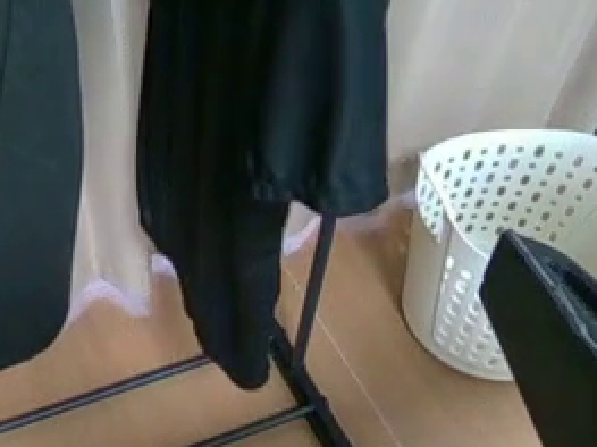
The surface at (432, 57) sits 52.8 inches from the camera.
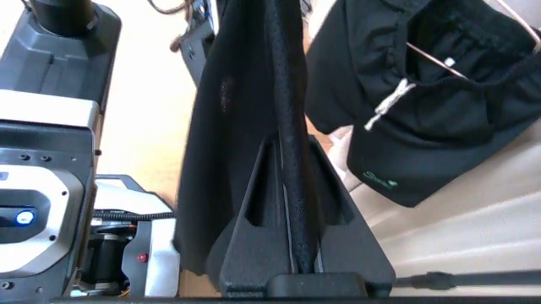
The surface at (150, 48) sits 58.0 inches from the camera.
